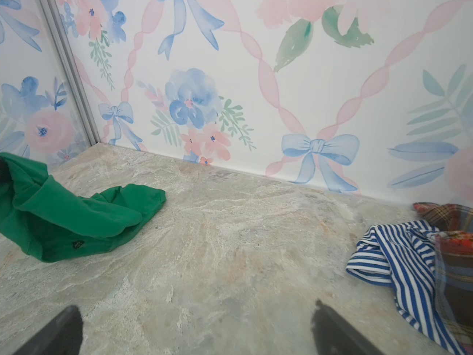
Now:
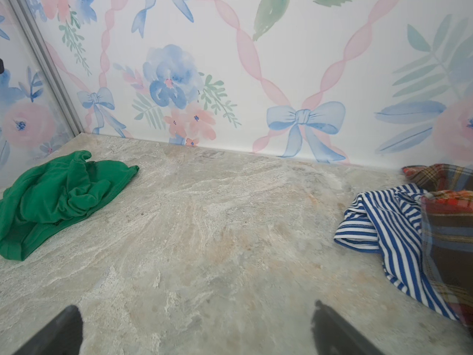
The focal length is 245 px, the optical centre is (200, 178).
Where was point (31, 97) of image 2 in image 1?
[55, 105]
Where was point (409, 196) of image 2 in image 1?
[421, 233]
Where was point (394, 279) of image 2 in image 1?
[407, 314]
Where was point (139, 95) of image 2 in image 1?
[158, 112]
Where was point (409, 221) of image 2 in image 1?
[421, 258]
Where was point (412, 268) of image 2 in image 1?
[424, 305]
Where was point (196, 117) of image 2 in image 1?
[212, 138]
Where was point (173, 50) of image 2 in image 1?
[196, 73]
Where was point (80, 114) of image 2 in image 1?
[98, 125]
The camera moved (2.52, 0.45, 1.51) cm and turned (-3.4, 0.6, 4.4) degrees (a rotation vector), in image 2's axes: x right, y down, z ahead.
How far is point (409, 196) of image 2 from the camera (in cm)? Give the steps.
In image 1: (421, 233)
Lens distortion: small
Without the rotation = (421, 233) rotated by (3.4, -0.6, -4.4) degrees = (417, 201)
Shift in x = 417 - 409 = 8 px, too small to triangulate
Depth: about 35.6 cm
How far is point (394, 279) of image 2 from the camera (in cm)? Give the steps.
In image 1: (407, 314)
Lens distortion: small, but non-square pixels can throw off triangulation
Depth: about 29.5 cm
